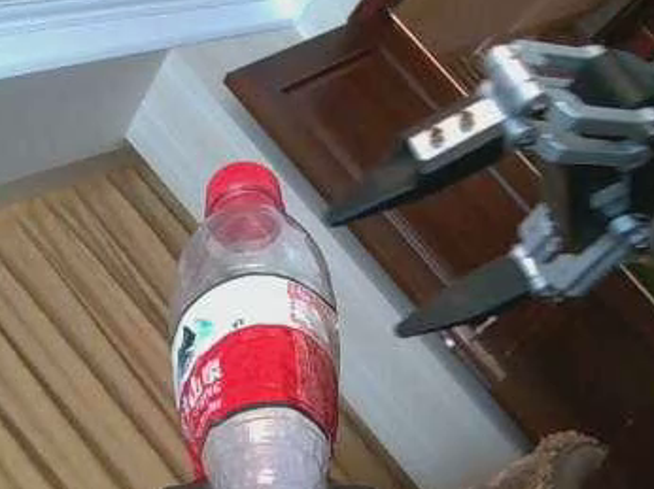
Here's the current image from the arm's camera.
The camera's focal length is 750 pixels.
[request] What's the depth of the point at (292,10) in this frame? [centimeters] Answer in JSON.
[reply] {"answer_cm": 305.7}
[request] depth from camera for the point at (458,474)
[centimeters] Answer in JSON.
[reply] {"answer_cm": 237.4}
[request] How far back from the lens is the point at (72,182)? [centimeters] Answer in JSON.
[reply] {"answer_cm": 300.3}
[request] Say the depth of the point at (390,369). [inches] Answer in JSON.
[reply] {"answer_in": 94.3}
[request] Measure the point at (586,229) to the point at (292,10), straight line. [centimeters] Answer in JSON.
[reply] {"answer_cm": 290.9}
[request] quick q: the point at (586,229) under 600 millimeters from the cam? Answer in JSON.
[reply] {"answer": true}
